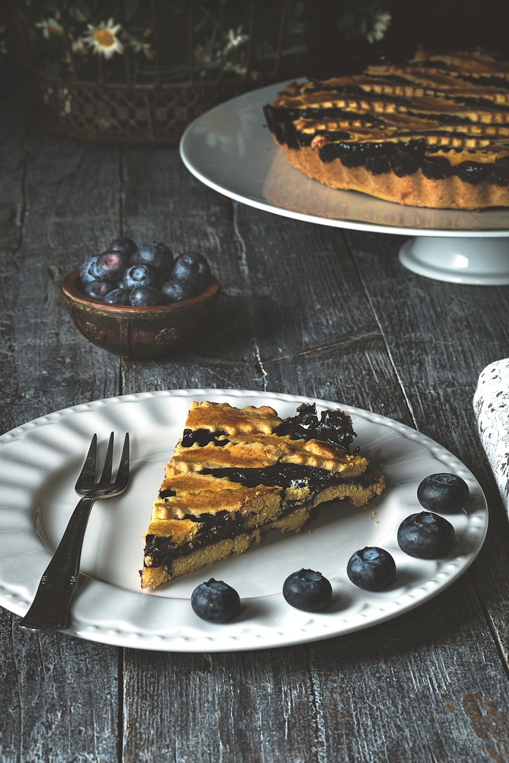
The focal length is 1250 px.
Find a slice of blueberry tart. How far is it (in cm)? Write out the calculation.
Pixel: (248, 481)
Edge pixels: (145, 536), (353, 431)
Apparent size = √((353 − 145)² + (536 − 431)²) = 233 px
True size ≈ 9.4 cm
Depth = focal length × true size / apparent size = 1250 × 9.4 / 233 = 50.4 cm
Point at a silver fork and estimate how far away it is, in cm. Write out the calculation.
Pixel: (73, 541)
Edge pixels: (37, 630), (126, 435)
Apparent size = √((126 − 37)² + (630 − 435)²) = 214 px
True size ≈ 8.1 cm
Depth = focal length × true size / apparent size = 1250 × 8.1 / 214 = 47.3 cm
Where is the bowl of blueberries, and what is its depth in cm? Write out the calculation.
Pixel: (141, 297)
Edge pixels: (65, 300), (218, 296)
Apparent size = √((218 − 65)² + (300 − 296)²) = 153 px
True size ≈ 8.0 cm
Depth = focal length × true size / apparent size = 1250 × 8.0 / 153 = 65.4 cm
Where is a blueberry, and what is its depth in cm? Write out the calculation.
Pixel: (425, 535)
Edge pixels: (397, 535), (454, 536)
Apparent size = √((454 − 397)² + (536 − 535)²) = 57 px
True size ≈ 2.2 cm
Depth = focal length × true size / apparent size = 1250 × 2.2 / 57 = 48.2 cm
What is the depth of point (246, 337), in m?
0.71
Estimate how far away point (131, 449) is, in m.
0.55
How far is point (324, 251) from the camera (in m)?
0.82
